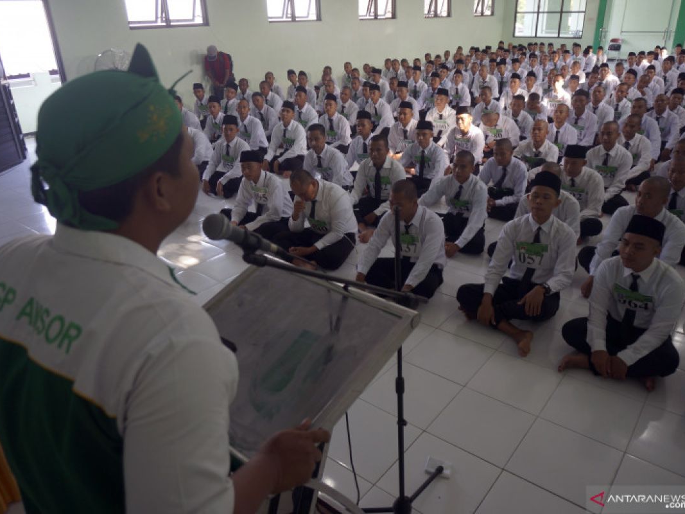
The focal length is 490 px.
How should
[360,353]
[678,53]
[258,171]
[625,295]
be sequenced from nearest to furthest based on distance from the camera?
1. [360,353]
2. [625,295]
3. [258,171]
4. [678,53]

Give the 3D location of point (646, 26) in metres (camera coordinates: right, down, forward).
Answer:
(10.18, -7.74, 16.27)

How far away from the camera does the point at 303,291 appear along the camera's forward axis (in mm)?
1447

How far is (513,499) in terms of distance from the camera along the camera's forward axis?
221cm

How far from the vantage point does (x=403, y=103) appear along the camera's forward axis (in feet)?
26.0

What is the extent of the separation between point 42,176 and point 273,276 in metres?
0.85

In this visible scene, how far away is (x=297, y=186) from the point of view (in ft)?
14.3

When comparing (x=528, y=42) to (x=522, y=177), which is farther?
(x=528, y=42)

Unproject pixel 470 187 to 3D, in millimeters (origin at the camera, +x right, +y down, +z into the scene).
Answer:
(1272, -692, 4881)

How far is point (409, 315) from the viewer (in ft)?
3.99

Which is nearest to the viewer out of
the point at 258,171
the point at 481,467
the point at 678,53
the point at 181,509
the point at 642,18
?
the point at 181,509

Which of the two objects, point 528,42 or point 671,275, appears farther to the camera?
point 528,42

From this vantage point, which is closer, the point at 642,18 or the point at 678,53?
the point at 678,53

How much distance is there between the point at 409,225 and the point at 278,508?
284cm

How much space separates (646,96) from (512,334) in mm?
8138

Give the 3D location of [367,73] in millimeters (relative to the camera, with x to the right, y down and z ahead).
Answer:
(612, -4435, 11956)

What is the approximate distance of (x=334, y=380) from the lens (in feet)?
3.96

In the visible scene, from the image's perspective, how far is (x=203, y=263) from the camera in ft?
15.6

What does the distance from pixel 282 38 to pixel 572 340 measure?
10.6 meters

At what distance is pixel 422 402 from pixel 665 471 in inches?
47.8

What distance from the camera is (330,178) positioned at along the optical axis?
6340 millimetres

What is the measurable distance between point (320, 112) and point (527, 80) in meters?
4.22

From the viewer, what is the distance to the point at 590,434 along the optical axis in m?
2.55
